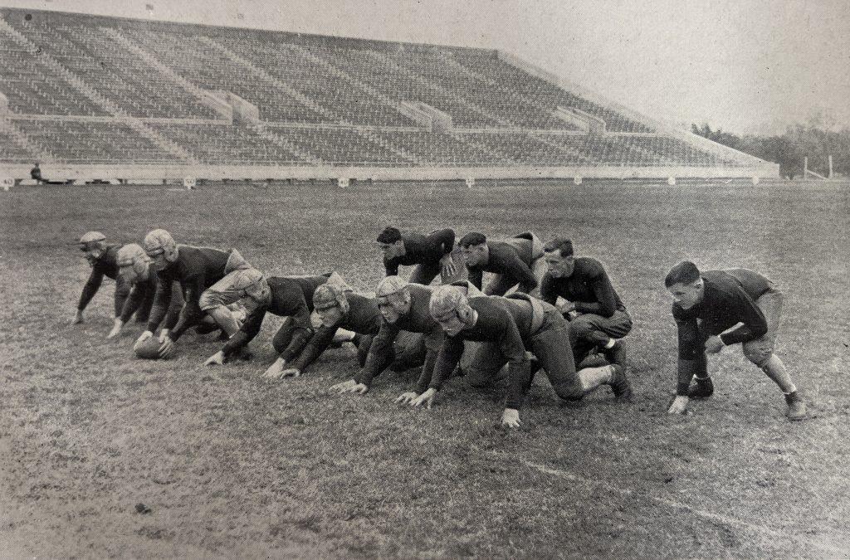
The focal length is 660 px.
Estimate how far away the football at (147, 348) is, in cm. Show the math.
Opposite edges: (133, 348), (160, 348)
Physical size ≈ 27.7 cm
Size in pixels = 160 - 133 = 27 px
Distance = focal length × physical size / size in pixels = 660 × 27.7 / 27 = 677.1 cm
